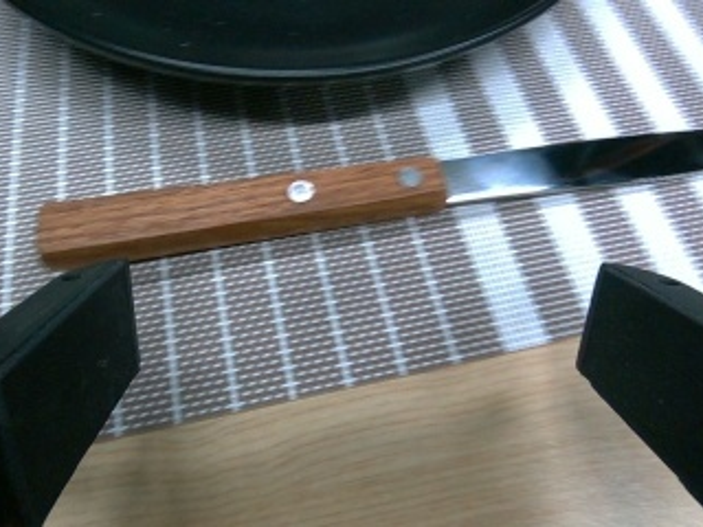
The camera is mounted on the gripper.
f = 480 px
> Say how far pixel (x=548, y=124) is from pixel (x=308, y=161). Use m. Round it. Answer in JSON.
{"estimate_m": 0.07}
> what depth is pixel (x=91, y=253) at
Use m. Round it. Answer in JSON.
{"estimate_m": 0.10}
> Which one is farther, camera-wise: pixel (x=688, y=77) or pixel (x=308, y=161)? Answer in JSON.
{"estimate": "pixel (x=688, y=77)"}
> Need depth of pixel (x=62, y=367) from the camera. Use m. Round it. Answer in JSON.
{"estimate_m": 0.06}
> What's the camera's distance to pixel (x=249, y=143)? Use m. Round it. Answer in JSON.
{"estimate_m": 0.13}
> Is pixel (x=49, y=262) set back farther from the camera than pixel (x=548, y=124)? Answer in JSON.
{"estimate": false}
